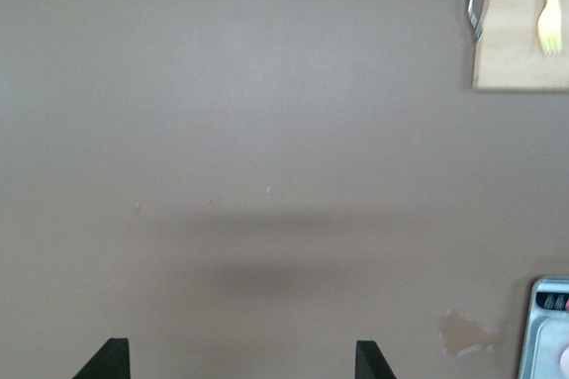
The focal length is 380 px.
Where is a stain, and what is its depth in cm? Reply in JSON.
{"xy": [464, 335], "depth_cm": 56.0}
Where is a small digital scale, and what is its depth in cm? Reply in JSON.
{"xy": [549, 373], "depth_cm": 53.6}
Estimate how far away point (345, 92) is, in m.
0.502
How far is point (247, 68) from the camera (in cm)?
49.9
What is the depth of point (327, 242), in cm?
53.9
